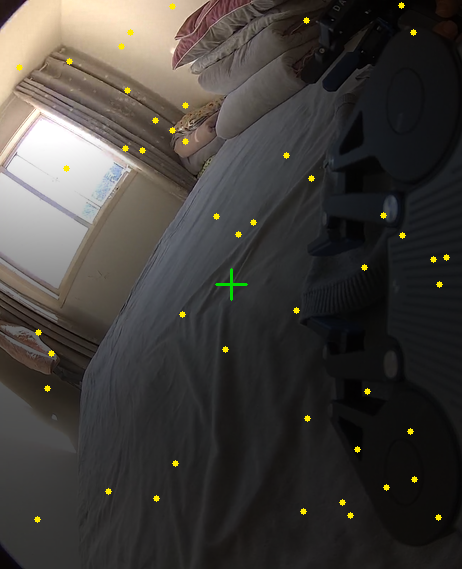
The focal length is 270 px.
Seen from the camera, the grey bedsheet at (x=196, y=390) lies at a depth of 250 millimeters.
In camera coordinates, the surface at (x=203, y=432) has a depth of 203 millimeters.
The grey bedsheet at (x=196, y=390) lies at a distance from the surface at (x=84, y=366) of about 2091 millimeters.
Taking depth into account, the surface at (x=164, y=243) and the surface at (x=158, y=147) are 1447 millimeters apart.
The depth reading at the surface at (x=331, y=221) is 103 millimeters.
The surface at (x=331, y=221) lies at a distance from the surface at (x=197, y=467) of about 210 millimeters.
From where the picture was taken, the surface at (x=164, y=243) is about 1054 millimeters away.
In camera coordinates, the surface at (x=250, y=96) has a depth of 766 millimeters.
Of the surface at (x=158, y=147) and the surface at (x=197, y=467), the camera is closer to the surface at (x=197, y=467).
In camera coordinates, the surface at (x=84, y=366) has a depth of 1794 millimeters.
